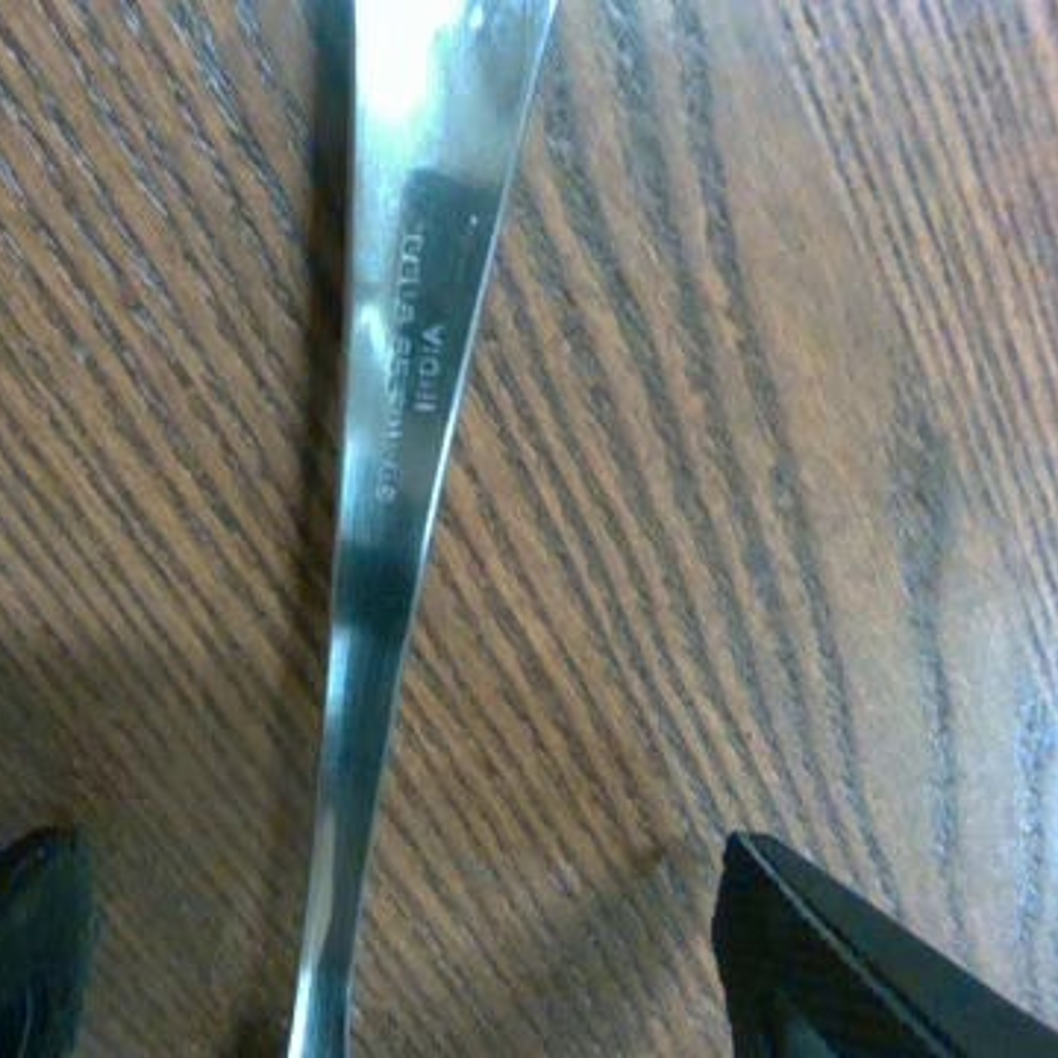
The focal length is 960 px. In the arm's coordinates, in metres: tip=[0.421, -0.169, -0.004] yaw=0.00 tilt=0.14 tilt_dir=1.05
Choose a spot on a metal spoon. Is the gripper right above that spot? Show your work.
Metal spoon: at (451, 54)
Going straight down, the gripper lands at: (389, 847)
Error right in the image ≈ 0.005 m
Error up in the image ≈ 0.075 m
Image right, in the arm's axes = (cos(yaw), sin(yaw)) = (cos(0.00), sin(0.00)) = (1.000, 0.000)
Image up, in the arm's axes = (-sin(yaw), cos(yaw)) = (0.000, 1.000)
Move = error right × image right + error up × image up = 0.005 × (1.000, 0.000) + 0.075 × (0.000, 1.000) = (0.005, 0.075) m
New position = tip + move = (0.421, -0.169) + (0.005, 0.075) = (0.426, -0.094) m
Distance to move = √(0.005² + 0.075²) = 0.075 m
Lined up (within 0.02 m)? 0.075 ≥ 0.02, so no
